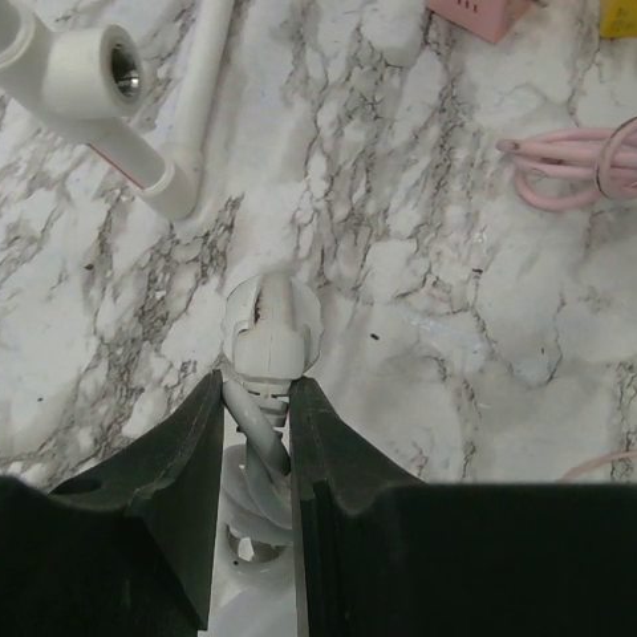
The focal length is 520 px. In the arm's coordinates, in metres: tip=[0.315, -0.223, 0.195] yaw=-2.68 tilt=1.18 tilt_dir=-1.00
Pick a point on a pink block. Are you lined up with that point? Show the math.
Pink block: pixel (489, 23)
Where the gripper would land if lowered vertically: (262, 390)
Error right in the picture ≈ 0.103 m
Error up in the picture ≈ 0.255 m
Picture right, in the arm's axes = (cos(yaw), sin(yaw)) = (cos(-2.68), sin(-2.68)) = (-0.895, -0.445)
Picture up, in the arm's axes = (-sin(yaw), cos(yaw)) = (0.445, -0.895)
Move = error right × picture right + error up × picture up = 0.103 × (-0.895, -0.445) + 0.255 × (0.445, -0.895) = (0.021, -0.274) m
New position = tip + move = (0.315, -0.223) + (0.021, -0.274) = (0.336, -0.497) m
Distance to move = √(0.021² + (-0.274)²) = 0.275 m
Lined up (within 0.02 m)? 0.275 ≥ 0.02, so no
